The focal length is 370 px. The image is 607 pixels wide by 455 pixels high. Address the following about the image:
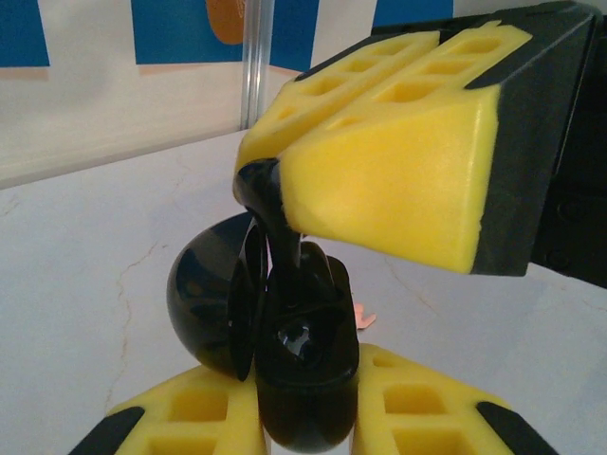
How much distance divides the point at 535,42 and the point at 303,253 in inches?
2.54

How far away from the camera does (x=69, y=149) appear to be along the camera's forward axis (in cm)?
52.8

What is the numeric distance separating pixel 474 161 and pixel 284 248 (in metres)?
0.04

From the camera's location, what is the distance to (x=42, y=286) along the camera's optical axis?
0.31 metres

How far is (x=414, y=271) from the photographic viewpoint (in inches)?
15.81

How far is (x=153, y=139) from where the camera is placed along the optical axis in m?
0.64

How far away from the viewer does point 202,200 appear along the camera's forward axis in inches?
18.99

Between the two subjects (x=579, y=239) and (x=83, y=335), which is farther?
(x=83, y=335)

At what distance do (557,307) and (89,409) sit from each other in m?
0.42

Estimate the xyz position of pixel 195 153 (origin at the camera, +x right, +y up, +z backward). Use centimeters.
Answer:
(-18.3, 12.5, -62.9)

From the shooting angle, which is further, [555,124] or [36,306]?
[36,306]

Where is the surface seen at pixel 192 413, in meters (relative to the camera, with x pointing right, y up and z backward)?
(-0.021, -0.036, -0.071)

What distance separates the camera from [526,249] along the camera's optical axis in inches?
3.40

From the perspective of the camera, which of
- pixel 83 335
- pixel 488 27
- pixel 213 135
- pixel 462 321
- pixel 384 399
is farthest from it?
pixel 213 135

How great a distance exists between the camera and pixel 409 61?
0.300 feet

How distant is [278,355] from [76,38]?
57.7cm

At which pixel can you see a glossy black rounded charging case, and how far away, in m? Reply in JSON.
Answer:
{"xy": [305, 355], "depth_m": 0.074}

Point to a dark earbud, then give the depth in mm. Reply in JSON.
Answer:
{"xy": [272, 213], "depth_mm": 72}

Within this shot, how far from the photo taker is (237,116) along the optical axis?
0.81m
